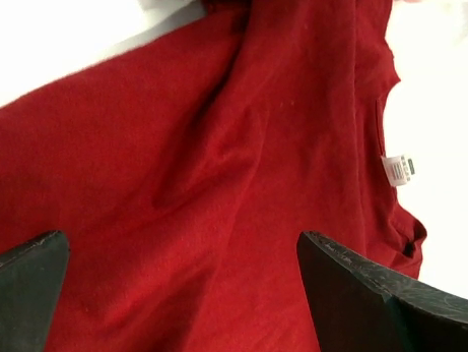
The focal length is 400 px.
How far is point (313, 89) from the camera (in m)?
0.24
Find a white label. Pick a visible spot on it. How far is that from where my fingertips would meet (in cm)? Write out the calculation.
Where the fingertips would meet: pixel (179, 238), depth: about 14.9 cm
White label: pixel (396, 169), depth: about 30.0 cm
Forward = object depth - fingertip depth = 30.0 - 14.9 = 15.1 cm
Right of the fingertips: about 15.9 cm
Down from the fingertips: about -3.6 cm
Total distance = sqrt(forward^2 + right^2 + down^2) = sqrt(15.1^2 + 15.9^2 + (-3.6)^2) = 22.2 cm
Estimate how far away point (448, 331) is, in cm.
6.1
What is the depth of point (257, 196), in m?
0.22
